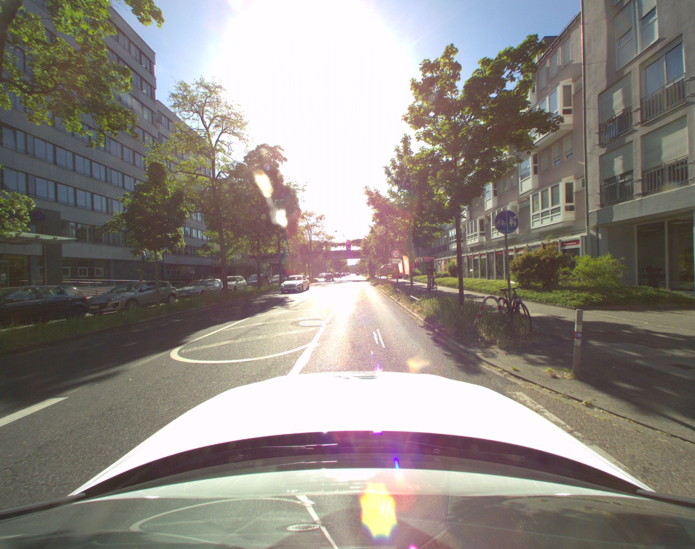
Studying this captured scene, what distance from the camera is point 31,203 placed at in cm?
1495

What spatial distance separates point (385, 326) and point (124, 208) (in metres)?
11.8

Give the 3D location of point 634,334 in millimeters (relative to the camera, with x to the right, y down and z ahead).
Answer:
(5712, 1240, 5269)

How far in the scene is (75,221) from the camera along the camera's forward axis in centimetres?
2808

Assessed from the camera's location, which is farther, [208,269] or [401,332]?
[208,269]

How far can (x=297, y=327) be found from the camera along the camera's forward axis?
7416 millimetres

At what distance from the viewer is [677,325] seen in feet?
19.5

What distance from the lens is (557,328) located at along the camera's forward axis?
620cm

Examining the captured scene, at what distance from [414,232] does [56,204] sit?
3619 centimetres

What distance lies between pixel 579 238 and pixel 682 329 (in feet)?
29.3

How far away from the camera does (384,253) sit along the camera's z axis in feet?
87.1

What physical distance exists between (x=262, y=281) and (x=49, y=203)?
21.7m

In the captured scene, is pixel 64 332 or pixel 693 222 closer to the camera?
pixel 64 332

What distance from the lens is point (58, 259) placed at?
23.6 metres

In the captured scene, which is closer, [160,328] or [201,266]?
[160,328]

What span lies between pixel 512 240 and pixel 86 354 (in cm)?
2506

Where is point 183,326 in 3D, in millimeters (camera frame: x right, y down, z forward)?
(-5573, 1752, 8585)

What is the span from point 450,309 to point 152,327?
9936mm

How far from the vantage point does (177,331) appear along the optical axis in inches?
308

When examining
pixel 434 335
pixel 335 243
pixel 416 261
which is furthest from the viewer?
pixel 335 243

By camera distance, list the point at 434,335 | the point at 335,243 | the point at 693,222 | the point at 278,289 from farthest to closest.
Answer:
the point at 335,243, the point at 278,289, the point at 693,222, the point at 434,335

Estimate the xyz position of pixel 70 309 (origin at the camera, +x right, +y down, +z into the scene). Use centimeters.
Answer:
(-1043, 134, 961)

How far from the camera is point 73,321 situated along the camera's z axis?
8319 mm
